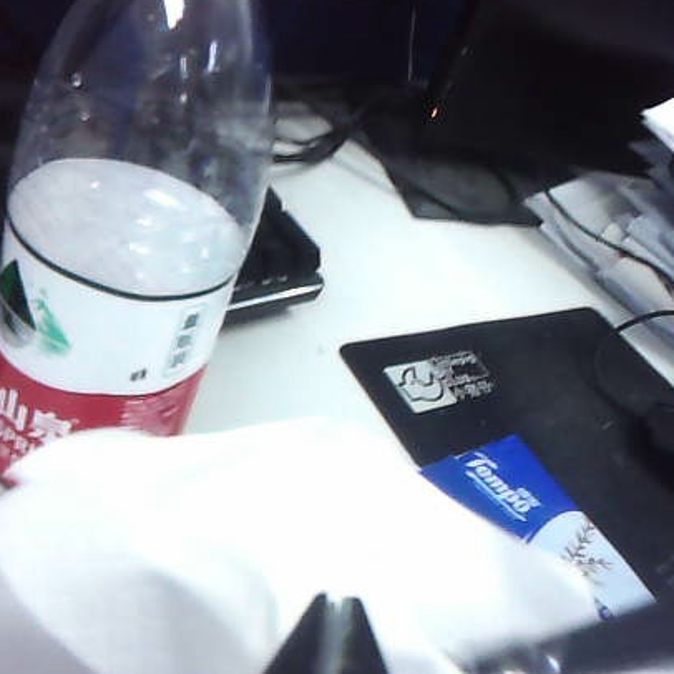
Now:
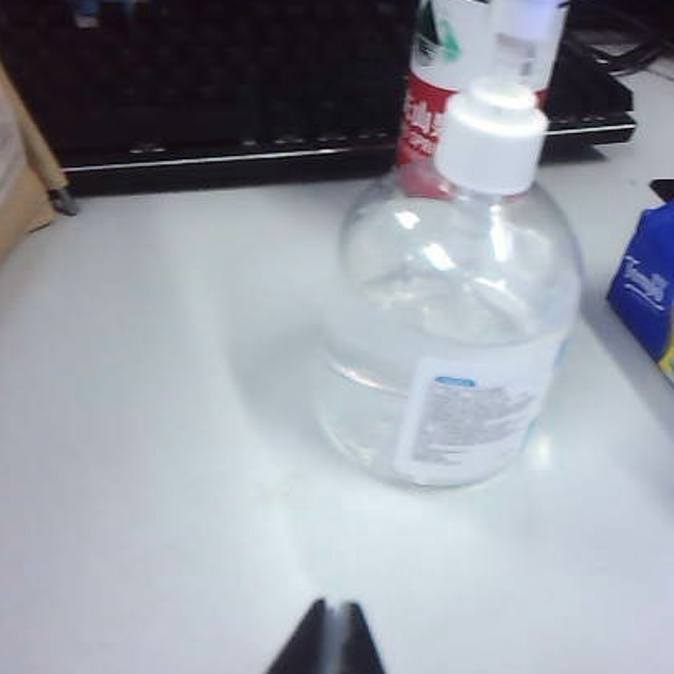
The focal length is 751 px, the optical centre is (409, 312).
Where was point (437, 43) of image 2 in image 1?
[31, 326]
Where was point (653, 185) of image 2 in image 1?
[343, 351]
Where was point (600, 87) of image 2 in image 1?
[282, 241]
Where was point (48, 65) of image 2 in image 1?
out of view
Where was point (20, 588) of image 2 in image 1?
out of view
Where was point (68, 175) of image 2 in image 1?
out of view
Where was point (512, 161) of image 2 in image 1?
out of view
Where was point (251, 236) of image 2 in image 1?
out of view
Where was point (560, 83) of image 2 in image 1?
hidden
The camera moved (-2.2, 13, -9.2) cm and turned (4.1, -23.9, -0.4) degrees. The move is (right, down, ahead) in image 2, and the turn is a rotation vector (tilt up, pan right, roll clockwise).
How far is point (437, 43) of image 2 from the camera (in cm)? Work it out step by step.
Same point in image 1: (31, 326)
Lens distortion: small
With the camera's turn undone = (31, 326) rotated by (-4.1, 23.9, 0.4) degrees = (371, 375)
Shift in y = 375 - 43 = 332 px
Pixels from centre = 375 - 312 = 63 px
Depth = (focal length * move down - pixels from centre * move ahead) / shift = (751 * 13 - 63 * (-9.2)) / 332 = (9763 - (-579.6)) / 332 = 10342.6 / 332 = 31.2 cm
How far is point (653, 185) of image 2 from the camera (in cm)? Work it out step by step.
Same point in image 1: (343, 351)
Lens distortion: small
With the camera's turn undone = (343, 351) rotated by (-4.1, 23.9, 0.4) degrees = (666, 410)
Shift in y = 410 - 185 = 225 px
Pixels from centre = 410 - 312 = 98 px
Depth = (focal length * move down - pixels from centre * move ahead) / shift = (751 * 13 - 98 * (-9.2)) / 225 = (9763 - (-901.6)) / 225 = 10664.6 / 225 = 47.4 cm
